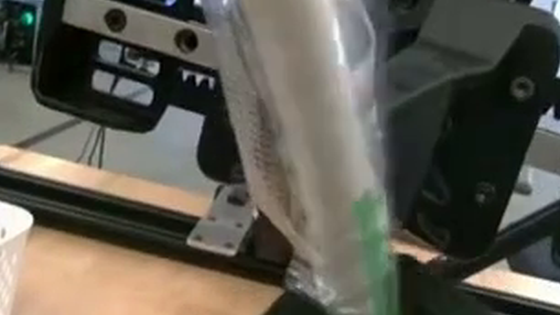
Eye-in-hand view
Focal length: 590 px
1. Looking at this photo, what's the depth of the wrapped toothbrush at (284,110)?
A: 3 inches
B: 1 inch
A
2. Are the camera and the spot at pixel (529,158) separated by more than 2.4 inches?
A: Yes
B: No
A
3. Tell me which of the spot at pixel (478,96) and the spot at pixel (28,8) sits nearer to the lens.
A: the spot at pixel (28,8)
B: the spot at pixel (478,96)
B
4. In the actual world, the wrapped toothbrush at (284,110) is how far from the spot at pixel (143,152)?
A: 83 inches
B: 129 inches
B
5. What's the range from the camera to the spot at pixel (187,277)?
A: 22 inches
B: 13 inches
A
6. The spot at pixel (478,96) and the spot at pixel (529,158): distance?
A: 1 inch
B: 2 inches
A
